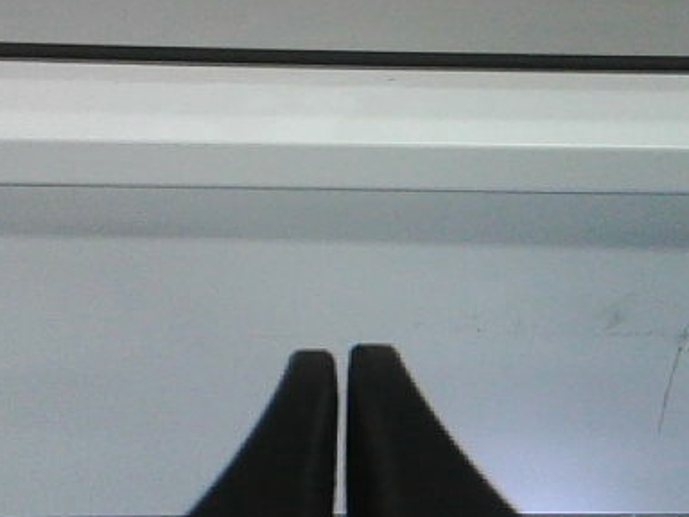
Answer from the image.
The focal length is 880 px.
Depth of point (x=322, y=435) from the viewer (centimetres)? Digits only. 9.4
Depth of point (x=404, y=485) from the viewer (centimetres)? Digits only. 8.5
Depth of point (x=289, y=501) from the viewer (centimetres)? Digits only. 8.2
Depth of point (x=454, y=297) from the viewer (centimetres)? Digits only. 38.5
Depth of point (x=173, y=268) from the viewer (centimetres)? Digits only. 37.0
